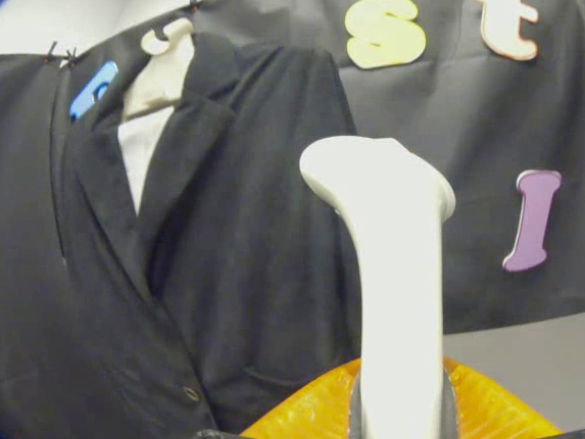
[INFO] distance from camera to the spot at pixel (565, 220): 64.7 centimeters
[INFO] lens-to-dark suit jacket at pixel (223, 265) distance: 32.8 centimeters
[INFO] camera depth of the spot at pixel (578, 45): 54.6 centimeters
